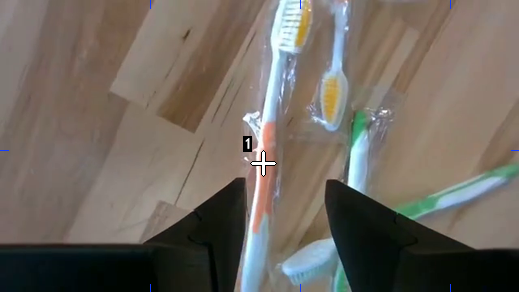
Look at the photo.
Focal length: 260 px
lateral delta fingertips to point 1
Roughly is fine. The side offset from the fingertips to point 1 works out to 9 mm left.
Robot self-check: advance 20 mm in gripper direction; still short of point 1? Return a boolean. true
